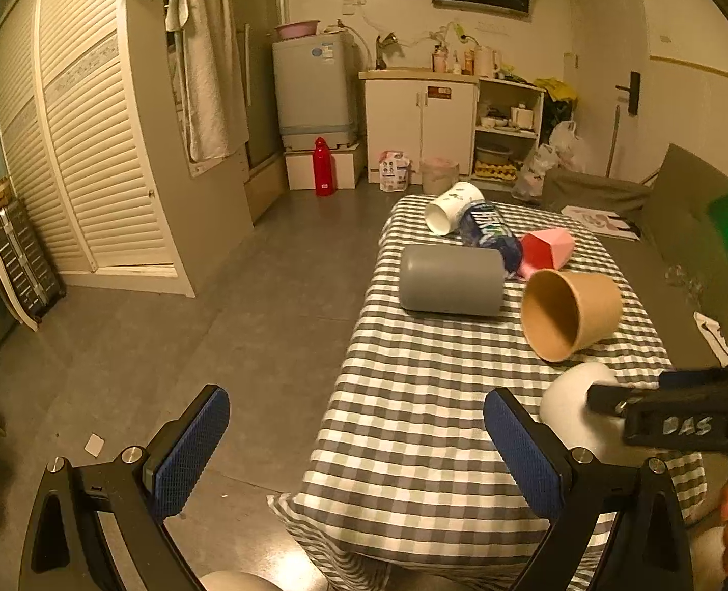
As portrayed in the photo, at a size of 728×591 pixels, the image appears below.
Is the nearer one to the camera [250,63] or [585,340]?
[585,340]

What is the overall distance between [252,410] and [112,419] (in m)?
0.523

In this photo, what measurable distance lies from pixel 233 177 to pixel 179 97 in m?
0.532

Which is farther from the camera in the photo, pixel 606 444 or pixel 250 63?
pixel 250 63

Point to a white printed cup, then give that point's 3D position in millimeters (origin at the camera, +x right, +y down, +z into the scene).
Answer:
(451, 206), at (127, -129, 428)

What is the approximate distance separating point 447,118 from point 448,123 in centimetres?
3.5

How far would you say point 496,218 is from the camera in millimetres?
363

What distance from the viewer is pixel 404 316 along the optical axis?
12.88 inches

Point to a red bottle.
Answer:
[324, 165]

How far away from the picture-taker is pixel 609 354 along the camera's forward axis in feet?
0.863

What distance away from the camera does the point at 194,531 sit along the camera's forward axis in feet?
1.659

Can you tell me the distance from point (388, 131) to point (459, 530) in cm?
209.1

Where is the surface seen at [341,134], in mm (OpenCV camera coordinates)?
(-136, -1033, 1813)

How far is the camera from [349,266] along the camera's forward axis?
1311mm

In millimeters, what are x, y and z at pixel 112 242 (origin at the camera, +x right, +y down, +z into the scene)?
(-1174, -254, 1102)

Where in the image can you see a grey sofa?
(682, 206)

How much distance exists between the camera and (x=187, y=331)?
1.027 m

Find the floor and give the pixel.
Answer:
(189, 333)

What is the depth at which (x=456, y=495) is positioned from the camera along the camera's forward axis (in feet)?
0.589

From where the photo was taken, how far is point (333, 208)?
1780mm
